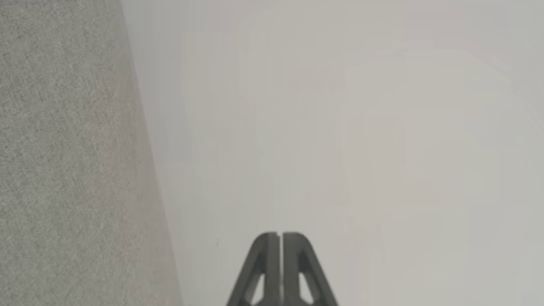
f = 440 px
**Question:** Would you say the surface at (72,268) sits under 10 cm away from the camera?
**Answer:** no

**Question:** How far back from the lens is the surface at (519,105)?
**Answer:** 45.7 cm

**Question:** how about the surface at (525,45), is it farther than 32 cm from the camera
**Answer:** yes

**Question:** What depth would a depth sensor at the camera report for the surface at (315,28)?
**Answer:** 49.1 cm

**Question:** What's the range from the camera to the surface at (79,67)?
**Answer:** 28.7 cm

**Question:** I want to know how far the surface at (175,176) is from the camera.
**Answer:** 60.9 cm

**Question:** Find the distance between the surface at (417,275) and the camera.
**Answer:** 58.3 cm

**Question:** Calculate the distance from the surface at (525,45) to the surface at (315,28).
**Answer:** 21.3 cm

